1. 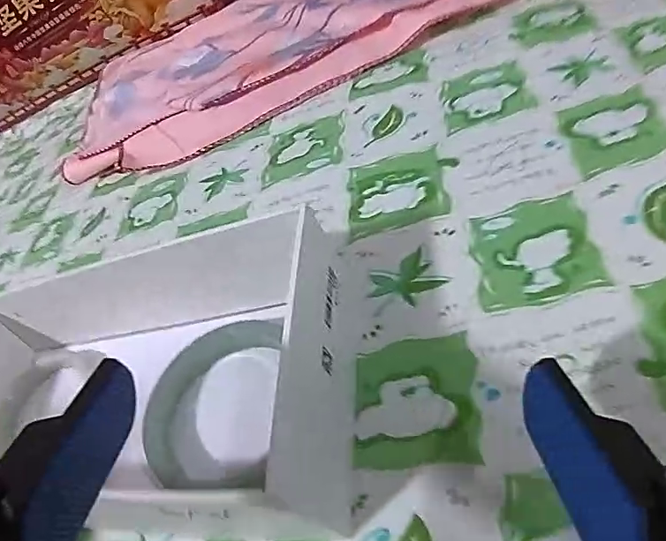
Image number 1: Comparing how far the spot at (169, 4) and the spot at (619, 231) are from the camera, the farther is the spot at (169, 4).
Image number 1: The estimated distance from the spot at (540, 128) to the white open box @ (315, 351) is 5.3 inches.
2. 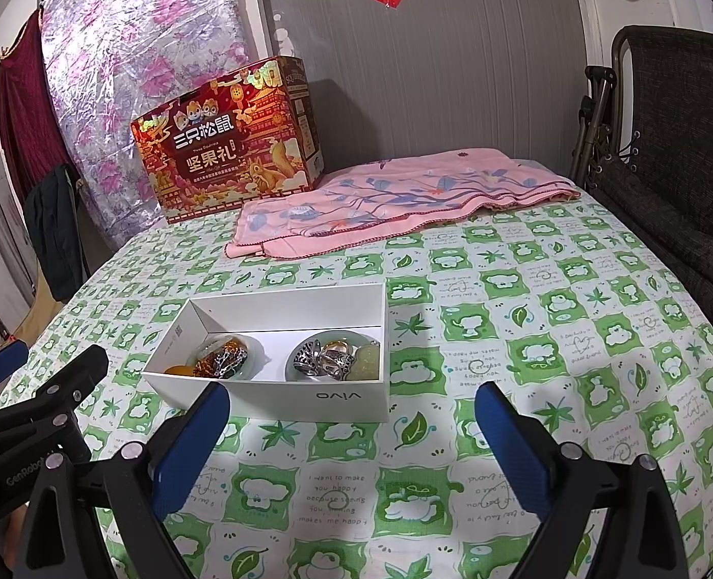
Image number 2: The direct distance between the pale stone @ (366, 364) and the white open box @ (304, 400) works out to 2.1 inches.
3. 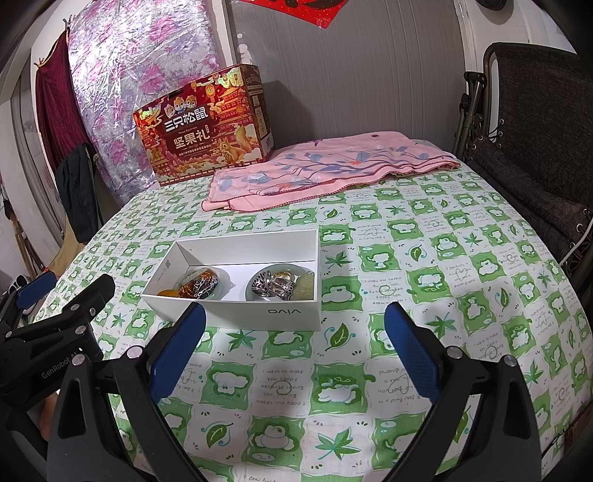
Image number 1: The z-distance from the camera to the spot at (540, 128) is 8.2 inches.
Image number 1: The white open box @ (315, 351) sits 5.9 inches from the camera.
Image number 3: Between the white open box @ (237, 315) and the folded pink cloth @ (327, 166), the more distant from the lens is the folded pink cloth.
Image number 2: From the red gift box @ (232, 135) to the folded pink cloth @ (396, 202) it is 13.7 inches.
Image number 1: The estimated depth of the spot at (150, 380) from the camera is 8.3 inches.
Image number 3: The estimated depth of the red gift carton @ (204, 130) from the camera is 20.7 inches.
